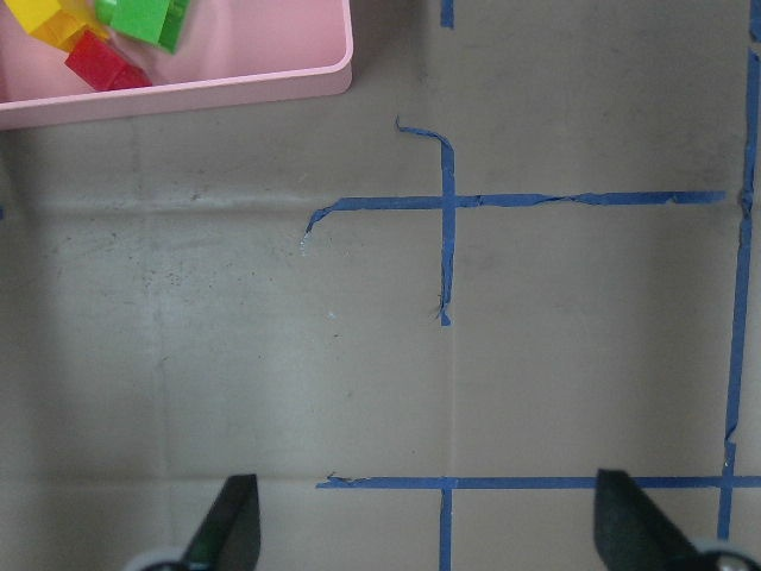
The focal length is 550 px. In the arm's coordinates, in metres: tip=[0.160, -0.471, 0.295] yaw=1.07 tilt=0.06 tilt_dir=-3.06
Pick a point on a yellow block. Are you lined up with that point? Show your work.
Yellow block: at (56, 23)
Going straight down, the gripper lands at: (411, 333)
Error right in the picture ≈ -0.248 m
Error up in the picture ≈ 0.235 m
Picture right, in the arm's axes = (cos(yaw), sin(yaw)) = (cos(1.07), sin(1.07)) = (0.480, 0.877)
Picture up, in the arm's axes = (-sin(yaw), cos(yaw)) = (-0.877, 0.480)
Move = error right × picture right + error up × picture up = -0.248 × (0.480, 0.877) + 0.235 × (-0.877, 0.480) = (-0.325, -0.105) m
New position = tip + move = (0.160, -0.471) + (-0.325, -0.105) = (-0.165, -0.576) m
Distance to move = √((-0.325)² + (-0.105)²) = 0.342 m
Lined up (within 0.02 m)? 0.342 ≥ 0.02, so no
